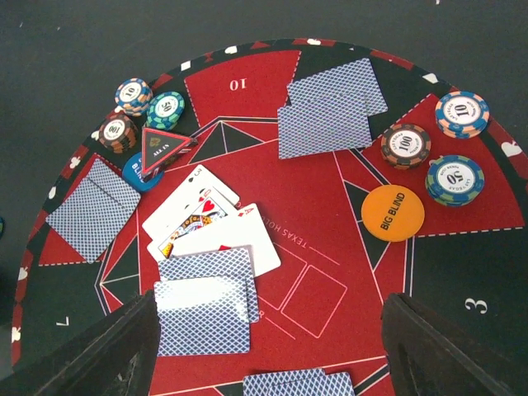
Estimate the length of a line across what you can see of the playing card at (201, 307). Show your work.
Real size ≈ 6.1 cm
Endpoints: (200, 278), (204, 354)
Size in pixels = √((204 - 200)² + (354 - 278)²) = 76 px
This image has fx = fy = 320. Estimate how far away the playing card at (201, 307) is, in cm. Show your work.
Distance from the camera = focal length × real size / size in pixels = 320 × 6.1 / 76 = 25.7 cm
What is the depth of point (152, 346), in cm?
9.0
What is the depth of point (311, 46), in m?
0.351
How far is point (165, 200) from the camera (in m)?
0.325
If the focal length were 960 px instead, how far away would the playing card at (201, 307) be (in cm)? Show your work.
Distance from the camera = focal length × real size / size in pixels = 960 × 6.1 / 76 = 77.1 cm
